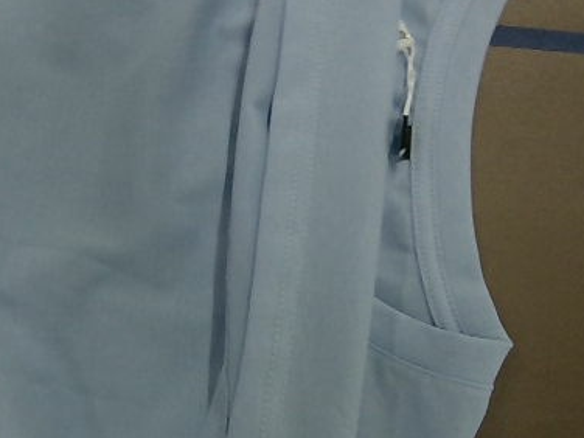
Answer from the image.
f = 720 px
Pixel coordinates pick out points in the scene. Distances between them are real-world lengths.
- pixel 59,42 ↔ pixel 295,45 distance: 102 millimeters
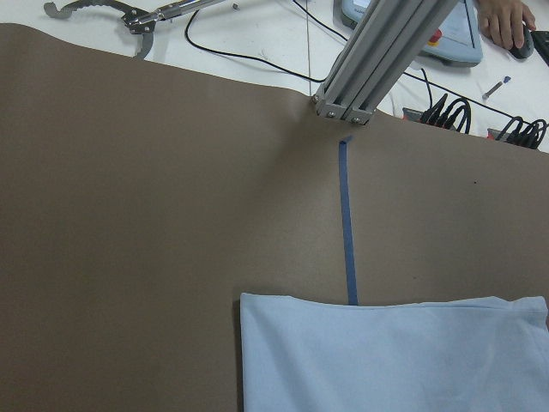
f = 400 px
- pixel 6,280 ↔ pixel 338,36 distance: 645 millimeters
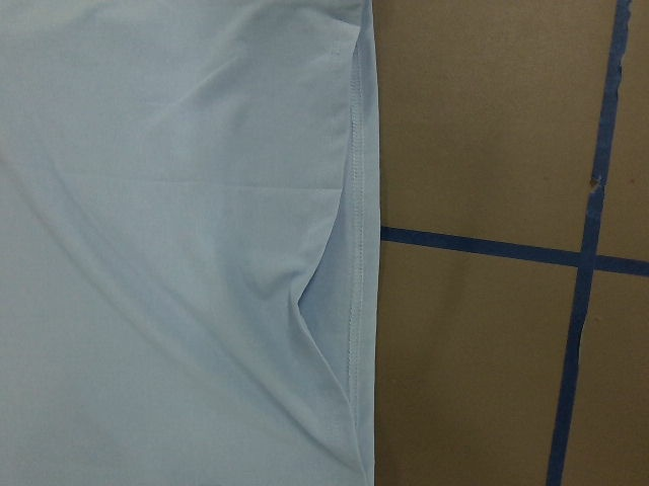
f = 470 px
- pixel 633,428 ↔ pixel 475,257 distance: 150 millimeters
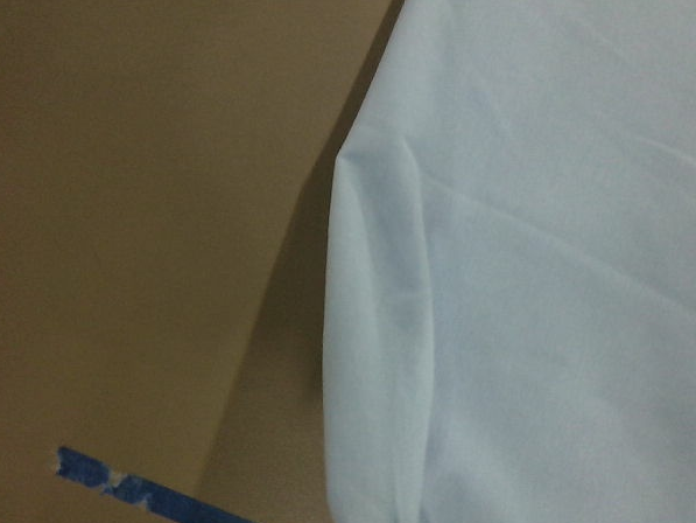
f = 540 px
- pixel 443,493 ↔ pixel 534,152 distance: 135 millimeters
